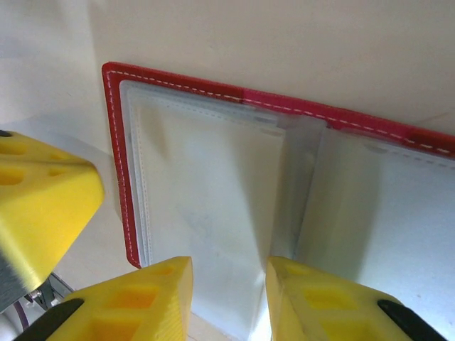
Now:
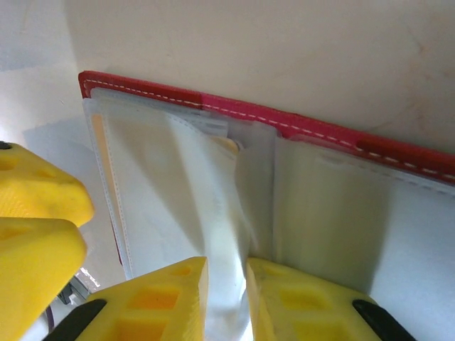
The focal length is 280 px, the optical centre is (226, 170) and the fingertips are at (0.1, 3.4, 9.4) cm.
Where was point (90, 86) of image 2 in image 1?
[115, 77]
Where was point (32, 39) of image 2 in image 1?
[38, 26]
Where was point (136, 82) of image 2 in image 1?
[169, 75]
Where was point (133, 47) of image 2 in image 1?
[168, 38]
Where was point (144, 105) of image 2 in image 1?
[180, 97]
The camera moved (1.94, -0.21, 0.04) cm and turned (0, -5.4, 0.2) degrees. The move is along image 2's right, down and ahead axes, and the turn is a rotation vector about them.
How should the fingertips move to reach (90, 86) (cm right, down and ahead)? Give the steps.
Same point in image 1: (115, 77)
Lens distortion: small
With the camera's turn undone = (115, 77) rotated by (0, 5.4, -0.2) degrees = (144, 80)
Parallax in x = 144 − 90 = 54 px
Pixels from centre = 144 − 226 = -82 px
Depth = (focal length × move right − pixels from centre × move ahead) ÷ parallax = (280 × 1.94 − (-82) × 0.04) ÷ 54 = (543.2 − (-3.28)) ÷ 54 = 546.48 ÷ 54 = 10.1 cm
Right of the camera = (x − centre x) × depth ÷ focal length = (90 − 226) × 10.1 ÷ 280 = -4.9 cm
Down from the camera = (y − centre y) × depth ÷ focal length = (86 − 170) × 10.1 ÷ 280 = -3.0 cm
Offset = (right, down, depth) − fingertips = (-4.9, -3.0, 10.1) − (0.1, 3.4, 9.4) = (-5.0, -6.4, 0.7) cm
Between the fingers? no
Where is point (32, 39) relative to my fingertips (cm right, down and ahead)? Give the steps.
Same point in image 1: (38, 26)
Lens distortion: small
With the camera's turn undone = (38, 26) rotated by (0, 5.4, -0.2) degrees = (74, 35)
Parallax in x = 74 − 32 = 42 px
Pixels from centre = 74 − 226 = -152 px
Depth = (focal length × move right − pixels from centre × move ahead) ÷ parallax = (280 × 1.94 − (-152) × 0.04) ÷ 42 = (543.2 − (-6.08)) ÷ 42 = 549.28 ÷ 42 = 13.1 cm
Right of the camera = (x − centre x) × depth ÷ focal length = (32 − 226) × 13.1 ÷ 280 = -9.1 cm
Down from the camera = (y − centre y) × depth ÷ focal length = (39 − 170) × 13.1 ÷ 280 = -6.1 cm
Offset = (right, down, depth) − fingertips = (-9.1, -6.1, 13.1) − (0.1, 3.4, 9.4) = (-9.2, -9.5, 3.7) cm
Between the fingers? no
